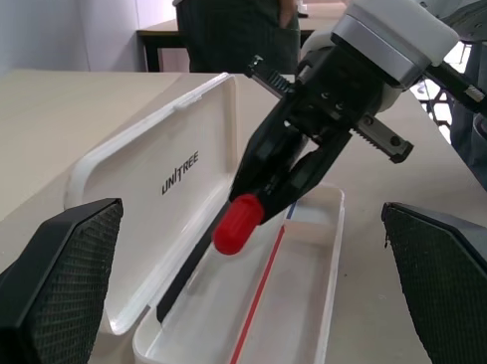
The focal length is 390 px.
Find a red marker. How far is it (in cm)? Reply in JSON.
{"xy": [245, 213], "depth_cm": 21.0}
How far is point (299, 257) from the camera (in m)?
0.249
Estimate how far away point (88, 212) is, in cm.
8.7
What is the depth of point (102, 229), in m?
0.087
